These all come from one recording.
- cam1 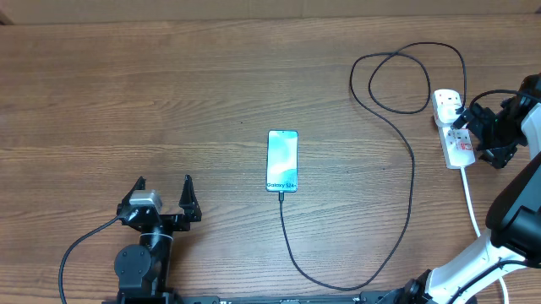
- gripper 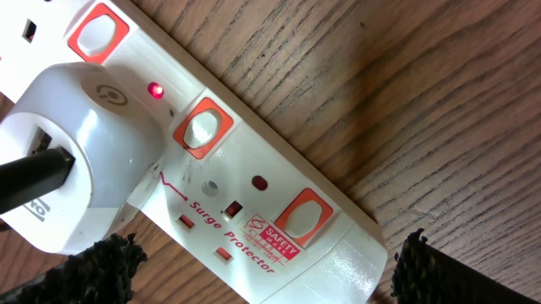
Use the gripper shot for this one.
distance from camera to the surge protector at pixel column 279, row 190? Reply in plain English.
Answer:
From the lens, the surge protector at pixel column 279, row 190 is about 11.1 centimeters away.
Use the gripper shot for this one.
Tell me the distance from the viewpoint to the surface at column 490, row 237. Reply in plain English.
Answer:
The scene depth at the surface at column 490, row 237 is 12.3 centimeters.
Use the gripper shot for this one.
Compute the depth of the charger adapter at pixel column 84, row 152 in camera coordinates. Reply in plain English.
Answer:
Judging by eye, the charger adapter at pixel column 84, row 152 is 7.9 centimeters from the camera.
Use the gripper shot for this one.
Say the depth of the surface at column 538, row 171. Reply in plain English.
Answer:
From the lens, the surface at column 538, row 171 is about 11.1 centimeters away.
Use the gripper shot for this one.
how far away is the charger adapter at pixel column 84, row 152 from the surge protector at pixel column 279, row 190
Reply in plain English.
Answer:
The distance separating the surge protector at pixel column 279, row 190 and the charger adapter at pixel column 84, row 152 is roughly 6.8 centimeters.
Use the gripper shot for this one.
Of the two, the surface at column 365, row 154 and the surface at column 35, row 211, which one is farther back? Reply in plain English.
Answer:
Between the surface at column 365, row 154 and the surface at column 35, row 211, the greater distance from the camera belongs to the surface at column 365, row 154.
